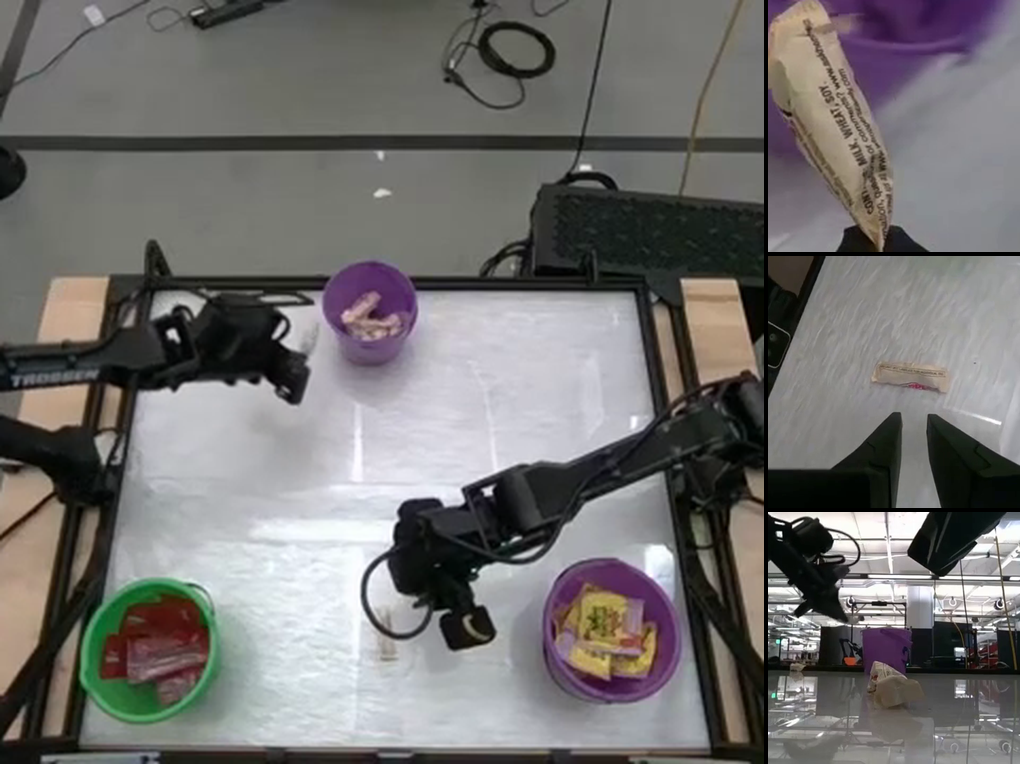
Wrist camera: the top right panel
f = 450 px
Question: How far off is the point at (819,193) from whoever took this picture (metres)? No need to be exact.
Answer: 0.24 metres

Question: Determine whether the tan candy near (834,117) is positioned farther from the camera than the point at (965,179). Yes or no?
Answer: No

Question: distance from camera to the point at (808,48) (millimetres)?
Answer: 93 millimetres

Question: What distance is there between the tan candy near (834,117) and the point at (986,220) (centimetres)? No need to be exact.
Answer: 21 centimetres

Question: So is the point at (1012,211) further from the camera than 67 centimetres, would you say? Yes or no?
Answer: No

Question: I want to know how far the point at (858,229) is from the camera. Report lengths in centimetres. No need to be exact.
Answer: 10 centimetres

